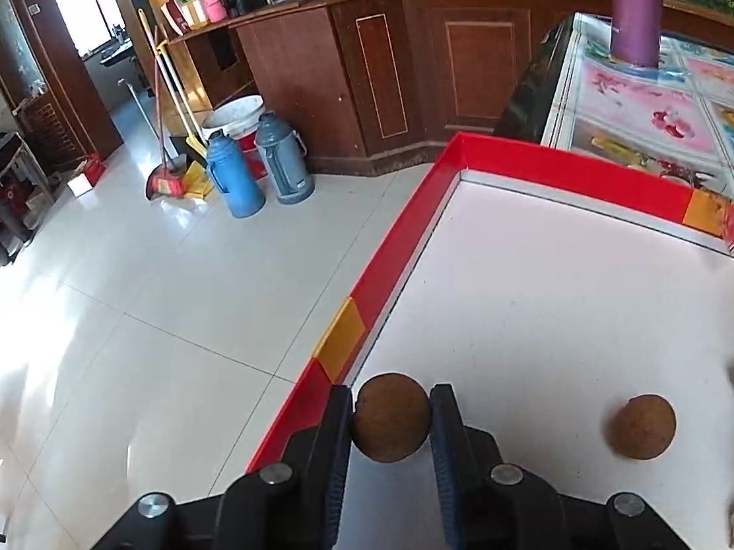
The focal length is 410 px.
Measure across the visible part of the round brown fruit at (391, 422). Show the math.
True size ≈ 2.7 cm
Edge pixels: (388, 463), (396, 373)
Apparent size = √((396 − 388)² + (463 − 373)²) = 90 px
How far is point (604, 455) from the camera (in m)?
0.115
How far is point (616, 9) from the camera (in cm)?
31.8
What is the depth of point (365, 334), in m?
0.145
